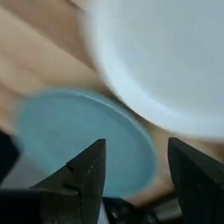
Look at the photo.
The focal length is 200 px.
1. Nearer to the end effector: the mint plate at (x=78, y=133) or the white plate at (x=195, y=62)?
the white plate
